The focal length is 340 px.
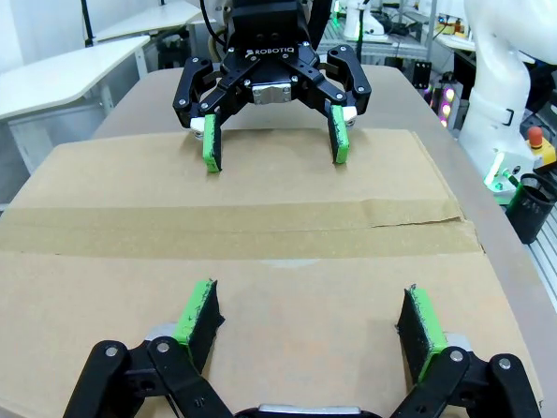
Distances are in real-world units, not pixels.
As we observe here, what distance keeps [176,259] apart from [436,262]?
143 mm

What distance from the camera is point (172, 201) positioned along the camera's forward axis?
0.218 meters

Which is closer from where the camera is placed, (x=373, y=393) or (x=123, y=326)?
(x=373, y=393)

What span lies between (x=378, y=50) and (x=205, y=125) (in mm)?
1445

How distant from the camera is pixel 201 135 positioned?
242mm

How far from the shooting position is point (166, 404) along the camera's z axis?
11.4cm

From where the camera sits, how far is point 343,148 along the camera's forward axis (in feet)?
0.747

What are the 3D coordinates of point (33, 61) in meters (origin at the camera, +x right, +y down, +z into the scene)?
(-1.199, -0.720, 1.233)

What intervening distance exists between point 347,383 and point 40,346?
0.150m

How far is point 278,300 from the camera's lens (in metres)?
0.159

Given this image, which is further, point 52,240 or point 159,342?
point 52,240

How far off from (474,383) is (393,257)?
0.098 meters

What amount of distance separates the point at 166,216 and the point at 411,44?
5.312 ft

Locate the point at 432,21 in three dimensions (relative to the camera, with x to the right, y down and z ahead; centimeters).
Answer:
(74.0, -90.7, 134.2)

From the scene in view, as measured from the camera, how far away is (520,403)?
6.4 cm

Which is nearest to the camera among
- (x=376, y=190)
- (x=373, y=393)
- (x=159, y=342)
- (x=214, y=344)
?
(x=159, y=342)

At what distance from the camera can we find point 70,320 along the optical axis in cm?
14.6

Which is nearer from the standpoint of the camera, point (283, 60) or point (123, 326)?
point (123, 326)

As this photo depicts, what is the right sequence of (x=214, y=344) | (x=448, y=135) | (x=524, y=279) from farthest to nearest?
(x=448, y=135) > (x=524, y=279) > (x=214, y=344)

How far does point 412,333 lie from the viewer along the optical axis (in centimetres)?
12.0

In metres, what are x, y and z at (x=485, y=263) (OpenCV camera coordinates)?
(0.117, 0.031, 0.166)

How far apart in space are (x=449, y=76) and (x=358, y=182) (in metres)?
1.983

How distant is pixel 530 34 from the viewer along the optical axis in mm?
365
